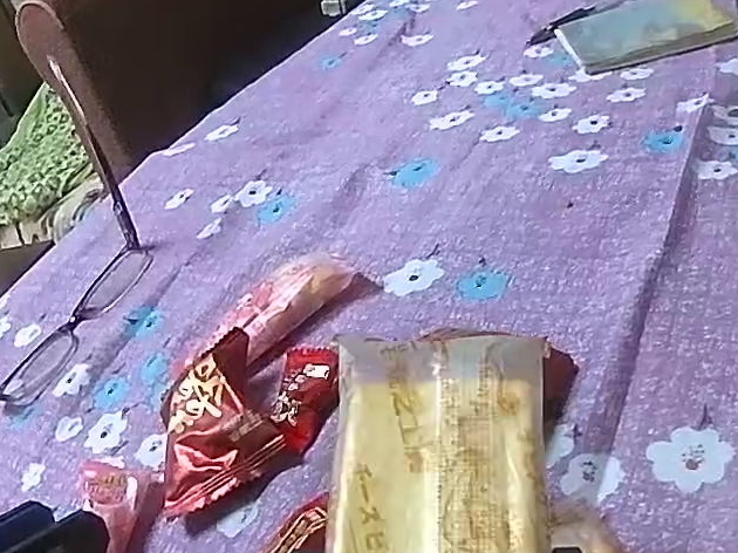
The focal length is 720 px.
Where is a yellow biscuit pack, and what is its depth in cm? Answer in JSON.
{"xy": [435, 516], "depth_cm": 11.7}
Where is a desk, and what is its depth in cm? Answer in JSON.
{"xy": [559, 202], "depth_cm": 30.4}
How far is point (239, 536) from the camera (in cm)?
23.6
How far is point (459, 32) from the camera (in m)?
0.514
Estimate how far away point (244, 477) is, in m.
0.245
